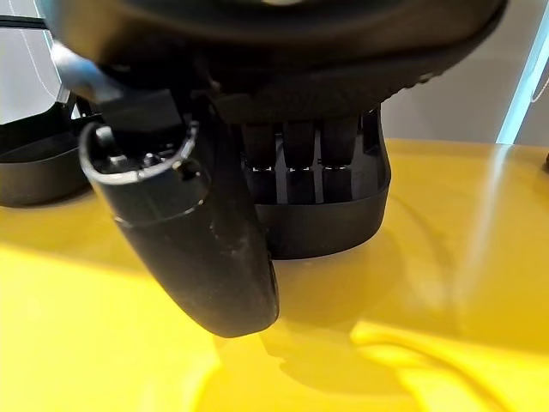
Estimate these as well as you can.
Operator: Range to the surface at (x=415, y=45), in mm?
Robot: Around 43 millimetres.
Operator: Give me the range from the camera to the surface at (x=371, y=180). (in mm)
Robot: Around 120 millimetres.
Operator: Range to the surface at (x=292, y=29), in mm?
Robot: Around 41 millimetres.
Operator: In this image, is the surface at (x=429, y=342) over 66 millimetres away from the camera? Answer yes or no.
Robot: Yes.
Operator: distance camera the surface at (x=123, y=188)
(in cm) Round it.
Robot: Around 5 centimetres.
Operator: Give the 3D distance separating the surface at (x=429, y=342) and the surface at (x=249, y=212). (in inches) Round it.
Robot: Around 4 inches.
